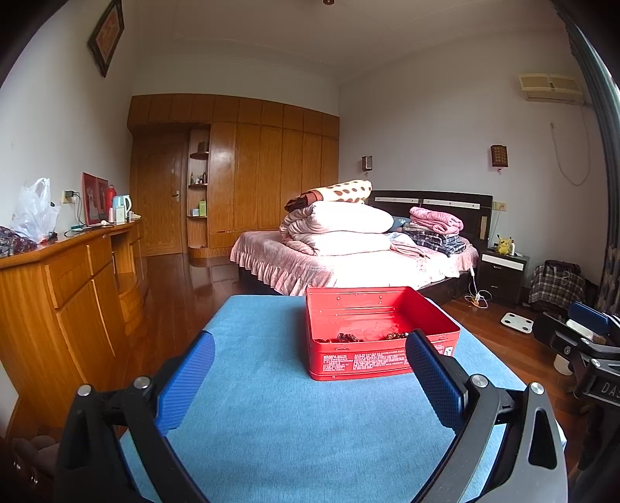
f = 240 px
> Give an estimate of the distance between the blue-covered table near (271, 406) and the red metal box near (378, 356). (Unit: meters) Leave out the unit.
0.16
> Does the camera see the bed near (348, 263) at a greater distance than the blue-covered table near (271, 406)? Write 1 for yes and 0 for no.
1
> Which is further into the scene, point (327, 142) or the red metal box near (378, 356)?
point (327, 142)
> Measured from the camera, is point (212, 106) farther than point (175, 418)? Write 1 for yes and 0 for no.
1
